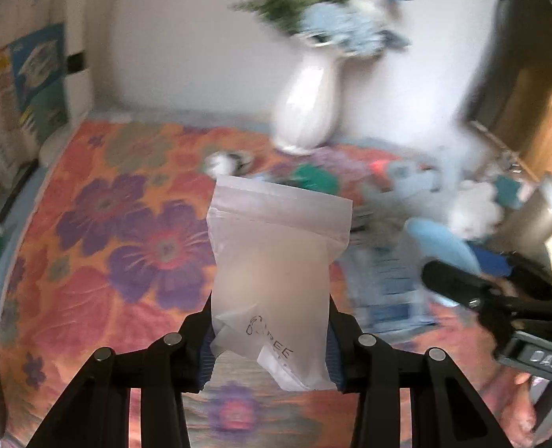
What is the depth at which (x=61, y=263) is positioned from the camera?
0.156 meters

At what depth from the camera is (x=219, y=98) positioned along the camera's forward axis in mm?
377

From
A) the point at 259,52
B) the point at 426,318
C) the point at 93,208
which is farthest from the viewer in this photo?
the point at 259,52

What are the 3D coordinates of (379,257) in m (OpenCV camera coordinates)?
(0.095, 0.030, 0.206)

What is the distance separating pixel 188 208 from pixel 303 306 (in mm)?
182

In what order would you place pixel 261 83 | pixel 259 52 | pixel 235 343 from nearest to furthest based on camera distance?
1. pixel 235 343
2. pixel 259 52
3. pixel 261 83

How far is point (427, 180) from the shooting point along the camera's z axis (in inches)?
10.73

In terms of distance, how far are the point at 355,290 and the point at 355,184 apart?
0.164 m

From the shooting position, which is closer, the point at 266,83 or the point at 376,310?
the point at 376,310

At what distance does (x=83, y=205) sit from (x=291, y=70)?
1.205 ft

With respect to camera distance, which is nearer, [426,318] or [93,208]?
[426,318]

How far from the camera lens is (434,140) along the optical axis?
50.1cm

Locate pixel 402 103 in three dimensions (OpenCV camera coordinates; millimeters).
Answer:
(270, -257, 421)

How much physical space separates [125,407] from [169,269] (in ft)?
0.477

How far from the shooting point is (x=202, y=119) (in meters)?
0.352

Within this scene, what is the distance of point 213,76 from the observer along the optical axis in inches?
13.55

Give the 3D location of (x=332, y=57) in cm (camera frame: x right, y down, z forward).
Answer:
(7.0, -20.3, 23.9)

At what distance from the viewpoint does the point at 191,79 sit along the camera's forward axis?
34.0cm

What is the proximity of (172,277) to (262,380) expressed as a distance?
10.8cm

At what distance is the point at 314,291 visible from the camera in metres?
0.094

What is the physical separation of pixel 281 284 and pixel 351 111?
44.7 cm

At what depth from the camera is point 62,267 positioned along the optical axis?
0.506 ft

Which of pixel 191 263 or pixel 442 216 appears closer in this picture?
pixel 191 263
